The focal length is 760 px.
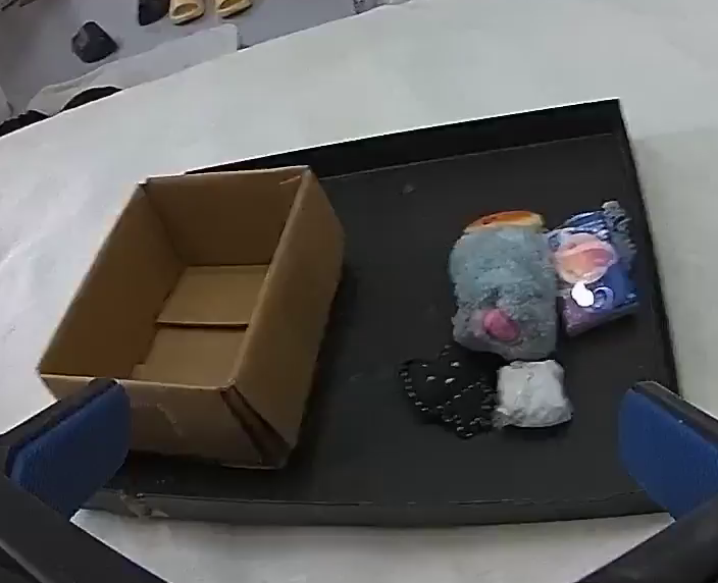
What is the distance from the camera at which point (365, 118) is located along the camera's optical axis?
71.0 centimetres

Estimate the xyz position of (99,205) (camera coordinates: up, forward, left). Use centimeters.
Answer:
(8.4, 74.4, 26.6)

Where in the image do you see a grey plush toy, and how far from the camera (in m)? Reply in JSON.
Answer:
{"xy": [503, 290], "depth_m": 0.418}

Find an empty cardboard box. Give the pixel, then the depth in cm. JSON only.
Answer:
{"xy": [199, 301], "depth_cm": 57.4}

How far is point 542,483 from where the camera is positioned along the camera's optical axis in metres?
0.41

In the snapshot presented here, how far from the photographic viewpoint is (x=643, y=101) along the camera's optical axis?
1.961 ft

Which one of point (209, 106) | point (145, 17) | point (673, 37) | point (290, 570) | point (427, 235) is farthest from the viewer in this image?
point (145, 17)

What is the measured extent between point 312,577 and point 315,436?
0.308ft

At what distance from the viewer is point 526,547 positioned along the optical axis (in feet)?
1.26

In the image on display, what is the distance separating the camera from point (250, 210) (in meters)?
0.54

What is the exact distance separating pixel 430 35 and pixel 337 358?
427mm

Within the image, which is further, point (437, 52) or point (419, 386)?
point (437, 52)

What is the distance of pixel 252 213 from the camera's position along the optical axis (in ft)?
1.77

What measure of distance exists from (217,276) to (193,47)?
4.868 ft

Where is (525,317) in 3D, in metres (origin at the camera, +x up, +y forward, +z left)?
(-0.015, 0.415, -0.092)

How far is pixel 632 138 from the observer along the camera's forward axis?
0.57m

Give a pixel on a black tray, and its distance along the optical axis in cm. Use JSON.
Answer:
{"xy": [402, 264], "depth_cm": 55.3}

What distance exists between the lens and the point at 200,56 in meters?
1.83

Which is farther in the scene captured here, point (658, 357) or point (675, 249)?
point (675, 249)

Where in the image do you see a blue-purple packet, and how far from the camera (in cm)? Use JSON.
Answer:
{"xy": [597, 270], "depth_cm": 45.7}

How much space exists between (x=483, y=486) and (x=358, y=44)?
1.833ft
